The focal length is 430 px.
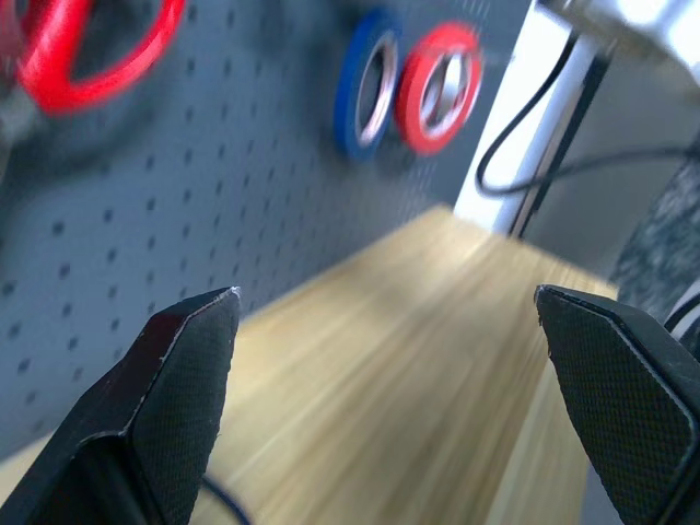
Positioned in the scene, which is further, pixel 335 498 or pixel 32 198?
pixel 335 498

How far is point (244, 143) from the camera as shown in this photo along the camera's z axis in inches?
10.74

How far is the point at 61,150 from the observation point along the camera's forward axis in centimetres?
18.4

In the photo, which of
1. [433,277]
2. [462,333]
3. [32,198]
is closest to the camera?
[32,198]

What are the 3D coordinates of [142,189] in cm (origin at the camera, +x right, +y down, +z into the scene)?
(-10.8, -4.0, 22.8)

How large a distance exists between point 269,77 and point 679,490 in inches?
10.54

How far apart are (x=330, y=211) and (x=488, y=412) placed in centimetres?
22.0

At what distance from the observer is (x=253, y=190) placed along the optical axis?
0.985ft

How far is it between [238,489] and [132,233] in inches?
6.22

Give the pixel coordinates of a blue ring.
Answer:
(368, 82)

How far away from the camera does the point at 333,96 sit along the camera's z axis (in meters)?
0.325

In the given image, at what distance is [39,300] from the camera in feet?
0.690

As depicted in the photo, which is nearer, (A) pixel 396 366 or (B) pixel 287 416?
(B) pixel 287 416

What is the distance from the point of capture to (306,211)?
0.370 meters

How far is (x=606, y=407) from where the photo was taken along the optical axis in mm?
76

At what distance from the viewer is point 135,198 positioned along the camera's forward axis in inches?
8.94

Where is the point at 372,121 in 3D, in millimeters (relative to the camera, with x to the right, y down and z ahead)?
(22, -121, 366)

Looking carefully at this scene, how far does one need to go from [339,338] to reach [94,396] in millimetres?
317
